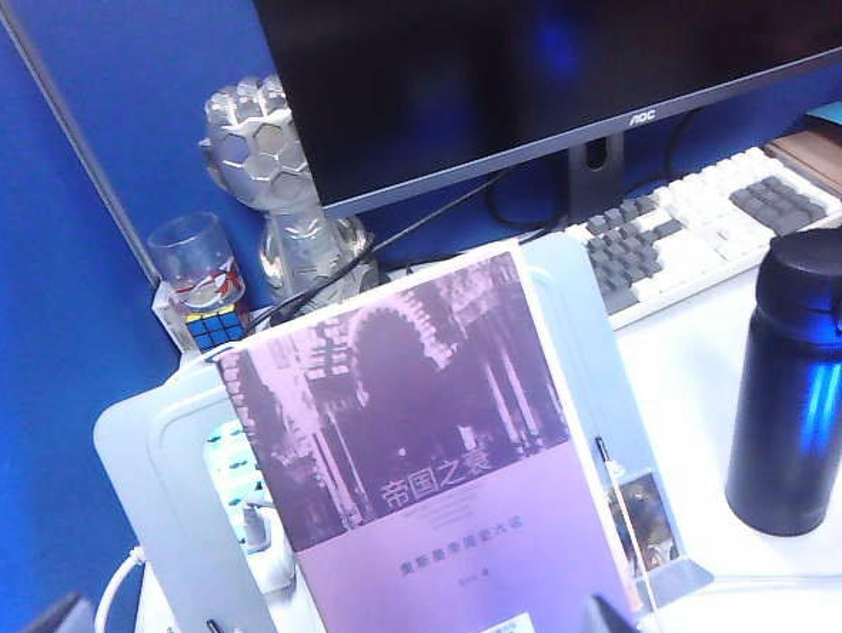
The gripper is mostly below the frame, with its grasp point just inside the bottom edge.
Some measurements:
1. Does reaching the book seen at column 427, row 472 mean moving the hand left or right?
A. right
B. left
A
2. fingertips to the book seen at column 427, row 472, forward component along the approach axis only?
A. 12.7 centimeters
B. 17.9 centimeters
B
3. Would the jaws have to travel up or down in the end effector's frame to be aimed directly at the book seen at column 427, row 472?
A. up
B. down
B
